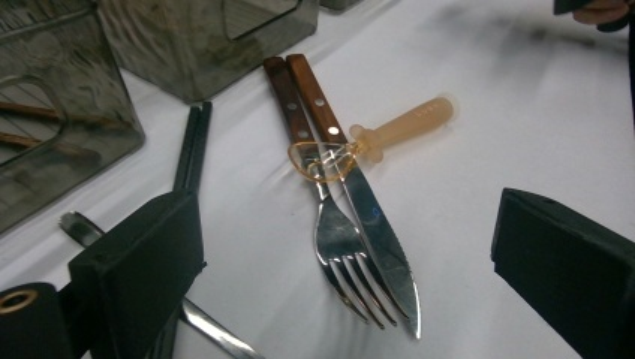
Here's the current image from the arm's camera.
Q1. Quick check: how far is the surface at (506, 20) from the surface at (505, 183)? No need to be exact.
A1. 26 centimeters

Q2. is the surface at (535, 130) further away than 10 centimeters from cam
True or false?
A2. true

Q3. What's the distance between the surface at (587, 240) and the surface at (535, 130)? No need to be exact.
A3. 20 centimeters

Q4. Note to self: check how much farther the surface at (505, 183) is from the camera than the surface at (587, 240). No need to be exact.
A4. 13 centimeters

